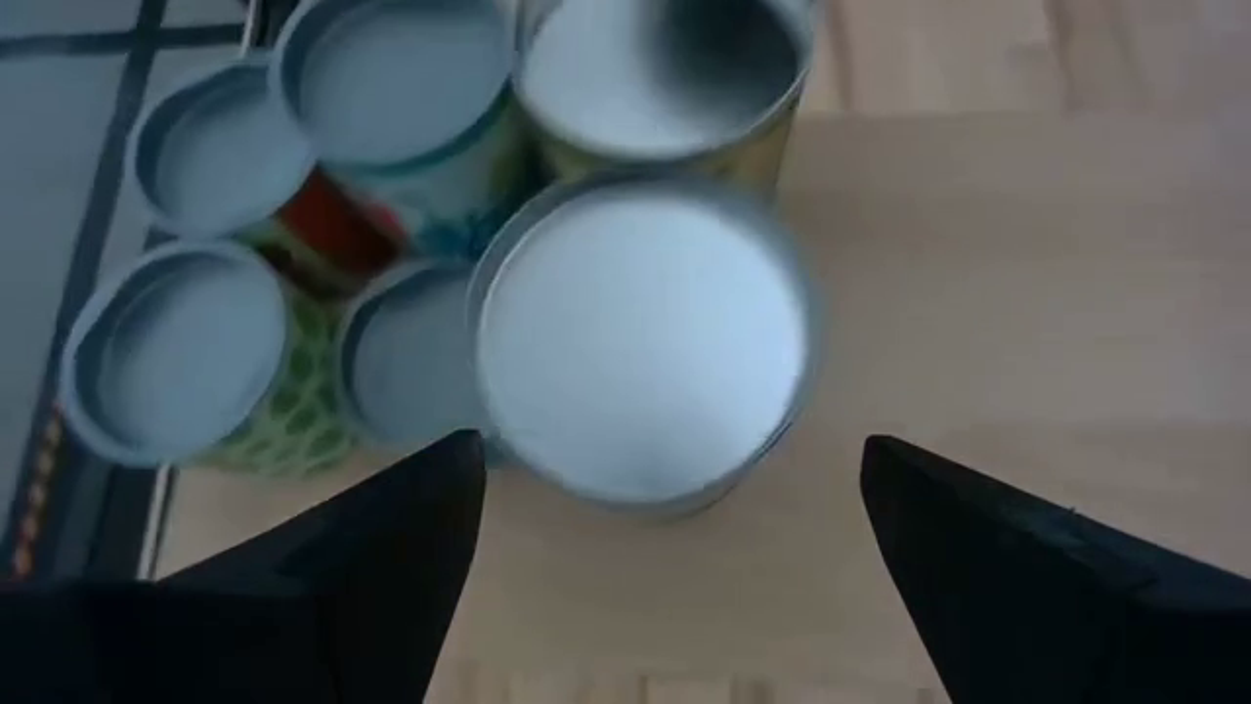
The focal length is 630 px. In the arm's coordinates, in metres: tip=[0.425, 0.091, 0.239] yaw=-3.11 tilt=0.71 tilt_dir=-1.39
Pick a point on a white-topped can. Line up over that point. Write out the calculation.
White-topped can: pixel (642, 343)
Going straight down, the gripper lands at: (689, 472)
Gap right in the picture ≈ -0.007 m
Gap up in the picture ≈ 0.023 m
Picture right, in the arm's axes = (cos(yaw), sin(yaw)) = (cos(-3.11), sin(-3.11)) = (-1.000, -0.032)
Picture up, in the arm's axes = (-sin(yaw), cos(yaw)) = (0.032, -1.000)
Move = gap right × picture right + gap up × picture up = -0.007 × (-1.000, -0.032) + 0.023 × (0.032, -1.000) = (0.008, -0.023) m
New position = tip + move = (0.425, 0.091) + (0.008, -0.023) = (0.433, 0.068) m
Length of the move = √(0.008² + (-0.023)²) = 0.024 m
Lined up already (within 0.02 m)? 0.024 ≥ 0.02, so no
